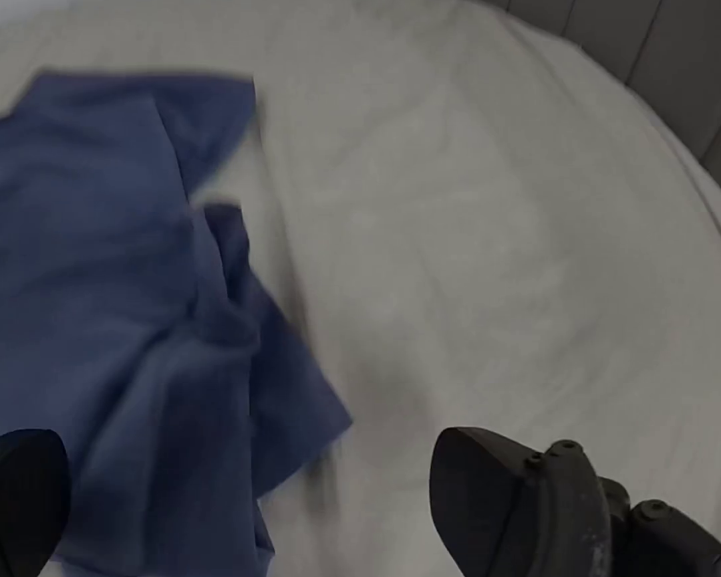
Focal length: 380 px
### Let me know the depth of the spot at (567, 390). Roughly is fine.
8 in, roughly.

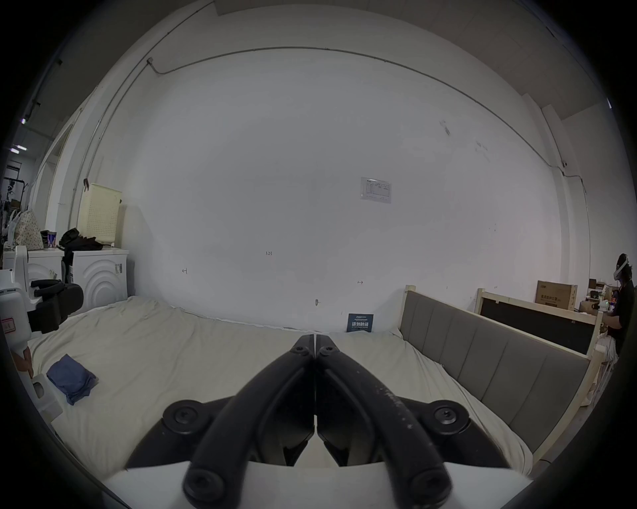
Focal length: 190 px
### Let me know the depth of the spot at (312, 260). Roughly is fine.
47 in, roughly.

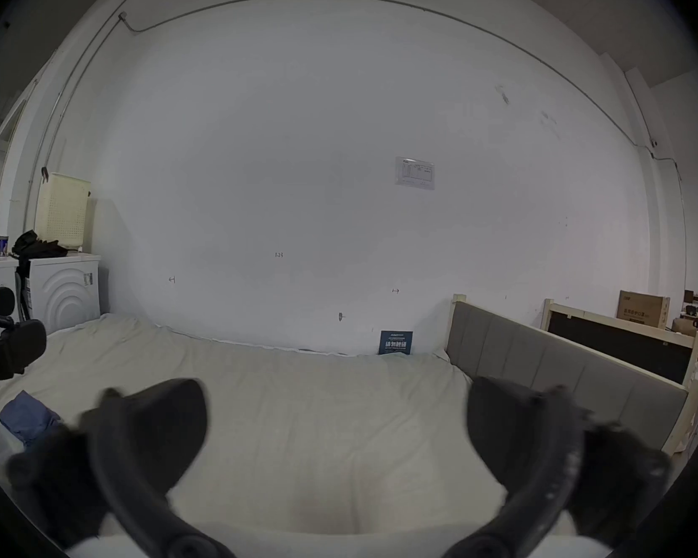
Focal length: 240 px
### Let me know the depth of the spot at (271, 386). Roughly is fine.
30 in, roughly.

